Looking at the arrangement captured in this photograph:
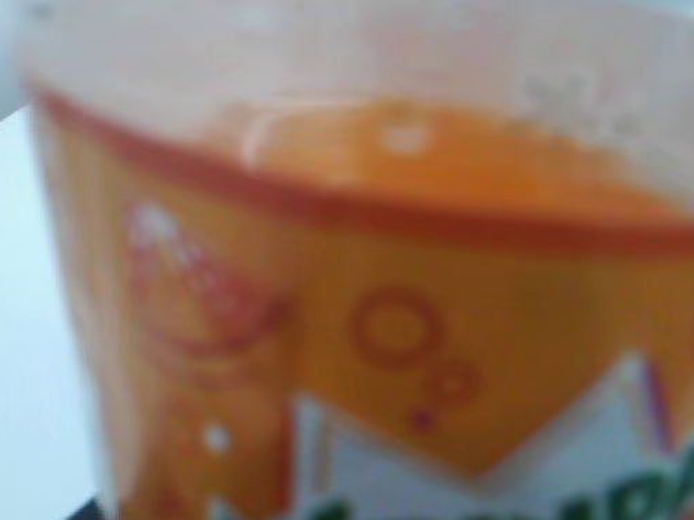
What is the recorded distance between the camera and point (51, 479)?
20.0 cm

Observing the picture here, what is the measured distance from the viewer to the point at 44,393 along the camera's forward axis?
0.733 ft

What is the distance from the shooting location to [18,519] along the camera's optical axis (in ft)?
0.621

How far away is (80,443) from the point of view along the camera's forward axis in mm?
209

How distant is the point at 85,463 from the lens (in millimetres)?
204

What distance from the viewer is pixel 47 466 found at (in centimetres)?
20.3

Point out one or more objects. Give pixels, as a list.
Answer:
- bottle (376,358)

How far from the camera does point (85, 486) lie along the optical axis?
0.198m

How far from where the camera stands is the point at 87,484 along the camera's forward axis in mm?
198

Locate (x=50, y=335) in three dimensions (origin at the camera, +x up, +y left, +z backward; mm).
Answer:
(-27, 105, -243)

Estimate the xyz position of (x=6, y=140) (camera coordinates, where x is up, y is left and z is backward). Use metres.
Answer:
(0.060, 0.172, -0.347)
